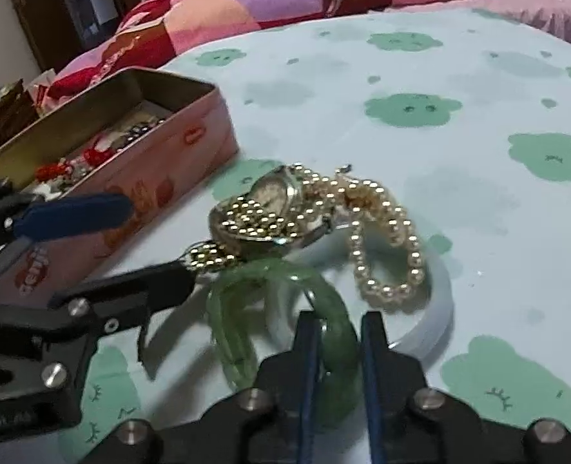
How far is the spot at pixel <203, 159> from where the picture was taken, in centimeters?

24.2 centimeters

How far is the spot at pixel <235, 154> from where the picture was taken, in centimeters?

26.0 centimeters

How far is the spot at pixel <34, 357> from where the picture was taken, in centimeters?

9.9 centimeters

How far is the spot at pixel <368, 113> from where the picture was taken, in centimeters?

25.4 centimeters

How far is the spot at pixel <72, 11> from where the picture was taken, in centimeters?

328.4 centimeters

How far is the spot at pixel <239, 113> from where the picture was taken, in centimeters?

29.8 centimeters

